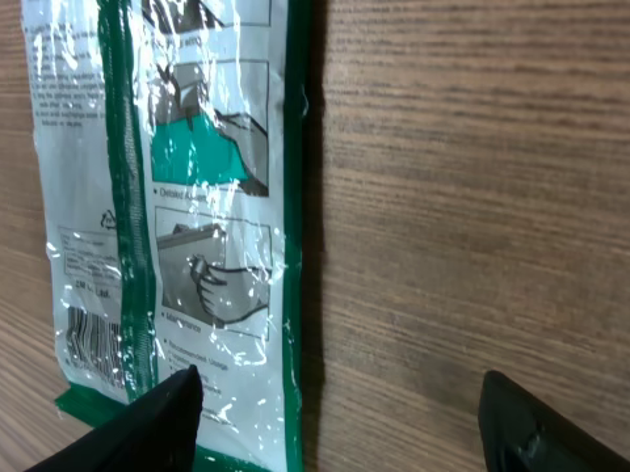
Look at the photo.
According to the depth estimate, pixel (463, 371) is 120 mm from the camera.
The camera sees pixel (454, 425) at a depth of 125 mm.
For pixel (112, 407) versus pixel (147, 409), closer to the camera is pixel (147, 409).
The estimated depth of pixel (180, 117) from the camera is 138 mm.
